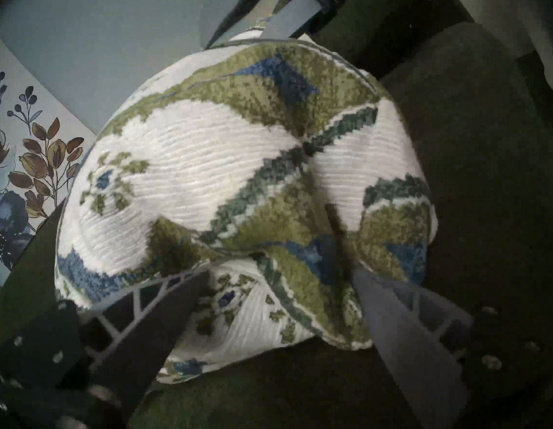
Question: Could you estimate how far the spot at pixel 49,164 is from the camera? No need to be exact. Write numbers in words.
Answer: Seventy-five centimetres

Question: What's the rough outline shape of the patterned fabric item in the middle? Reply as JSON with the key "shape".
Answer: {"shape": "round"}

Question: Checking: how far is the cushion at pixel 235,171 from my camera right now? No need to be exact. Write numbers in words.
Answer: Nine centimetres

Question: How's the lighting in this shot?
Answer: It's fairly dim, with the dark green upholstery fading into shadow.

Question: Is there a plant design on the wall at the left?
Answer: Yes, there are brown leaves and blue flowers on the wall at the left.

